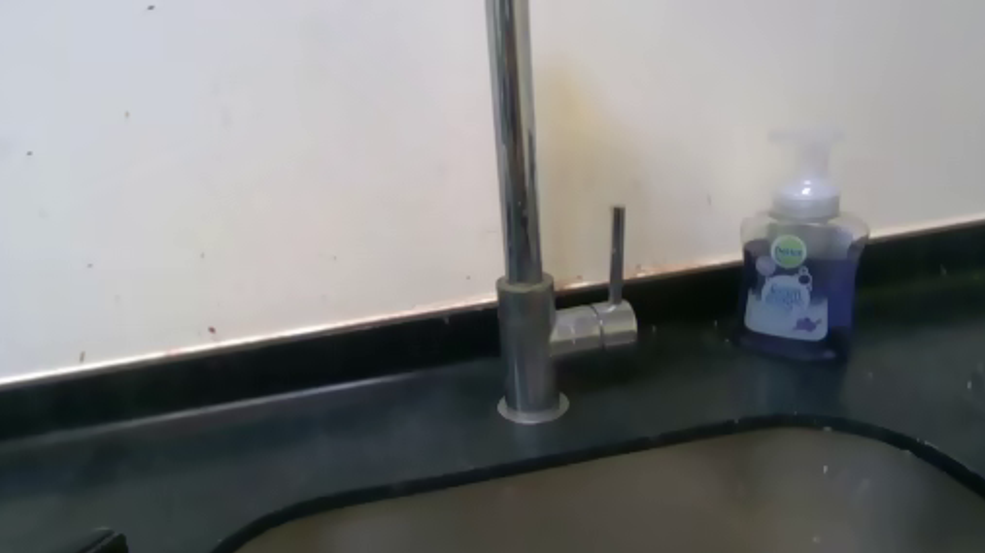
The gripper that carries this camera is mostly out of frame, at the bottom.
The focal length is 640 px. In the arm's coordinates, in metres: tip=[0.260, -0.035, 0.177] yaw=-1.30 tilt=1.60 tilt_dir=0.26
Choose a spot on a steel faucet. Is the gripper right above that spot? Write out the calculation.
Steel faucet: pixel (515, 214)
Where the gripper would land: below the image
Error right in the image ≈ 0.036 m
Error up in the image ≈ 0.317 m
Image right, in the arm's axes = (cos(yaw), sin(yaw)) = (cos(-1.30), sin(-1.30)) = (0.267, -0.964)
Image up, in the arm's axes = (-sin(yaw), cos(yaw)) = (0.964, 0.267)
Move = error right * image right + error up * image up = 0.036 * (0.267, -0.964) + 0.317 * (0.964, 0.267) = (0.315, 0.050) m
New position = tip + move = (0.260, -0.035) + (0.315, 0.050) = (0.575, 0.015) m
Length of the move = sqrt(0.315^2 + 0.050^2) = 0.319 m
Lined up (within 0.02 m)? 0.319 >= 0.02, so no
